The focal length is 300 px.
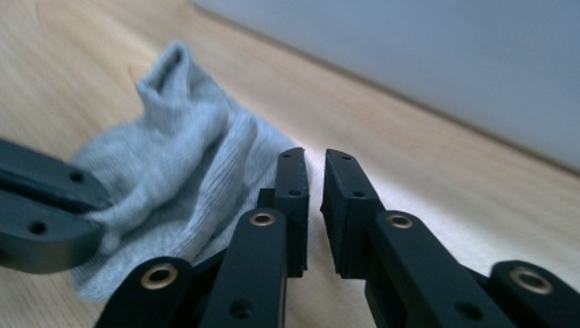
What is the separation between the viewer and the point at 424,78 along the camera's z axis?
12.6cm

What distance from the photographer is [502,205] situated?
0.114 meters

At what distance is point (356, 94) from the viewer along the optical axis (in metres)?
0.150

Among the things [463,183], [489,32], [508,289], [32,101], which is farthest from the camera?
[32,101]

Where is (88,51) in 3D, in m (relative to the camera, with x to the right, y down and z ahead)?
(-0.128, -0.072, 0.187)

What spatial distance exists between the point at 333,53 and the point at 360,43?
2.0 centimetres

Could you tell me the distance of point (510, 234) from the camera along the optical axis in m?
0.108

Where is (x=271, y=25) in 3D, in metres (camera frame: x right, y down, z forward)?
(-0.010, -0.076, 0.163)

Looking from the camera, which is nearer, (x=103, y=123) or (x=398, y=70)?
(x=398, y=70)

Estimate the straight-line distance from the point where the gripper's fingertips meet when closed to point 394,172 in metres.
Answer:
0.038

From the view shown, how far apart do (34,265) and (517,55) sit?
15.5cm

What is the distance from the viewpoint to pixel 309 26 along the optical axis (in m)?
0.146

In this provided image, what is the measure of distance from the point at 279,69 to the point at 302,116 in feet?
0.123

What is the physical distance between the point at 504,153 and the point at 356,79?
0.247 feet

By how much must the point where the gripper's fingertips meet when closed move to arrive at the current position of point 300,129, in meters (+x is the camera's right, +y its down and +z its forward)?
(-0.004, -0.023, 0.029)

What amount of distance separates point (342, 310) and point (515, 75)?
0.100 m

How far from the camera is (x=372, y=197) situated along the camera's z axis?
0.232ft

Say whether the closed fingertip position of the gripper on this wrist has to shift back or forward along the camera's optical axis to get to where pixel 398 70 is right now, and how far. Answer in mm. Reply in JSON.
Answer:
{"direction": "forward", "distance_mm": 19}

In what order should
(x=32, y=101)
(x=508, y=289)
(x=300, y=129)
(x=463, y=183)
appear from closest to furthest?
1. (x=508, y=289)
2. (x=463, y=183)
3. (x=300, y=129)
4. (x=32, y=101)

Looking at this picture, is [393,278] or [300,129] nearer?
[393,278]

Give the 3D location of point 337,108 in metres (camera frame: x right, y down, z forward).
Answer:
(0.023, -0.027, 0.146)

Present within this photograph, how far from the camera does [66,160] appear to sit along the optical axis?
142mm

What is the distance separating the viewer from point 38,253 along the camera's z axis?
0.242ft

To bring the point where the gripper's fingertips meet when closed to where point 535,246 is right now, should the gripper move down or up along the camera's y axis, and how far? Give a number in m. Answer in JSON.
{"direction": "down", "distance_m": 0.023}

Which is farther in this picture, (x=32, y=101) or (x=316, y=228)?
(x=32, y=101)

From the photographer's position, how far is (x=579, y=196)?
0.114 metres

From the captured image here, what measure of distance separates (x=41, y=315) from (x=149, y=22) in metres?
0.176
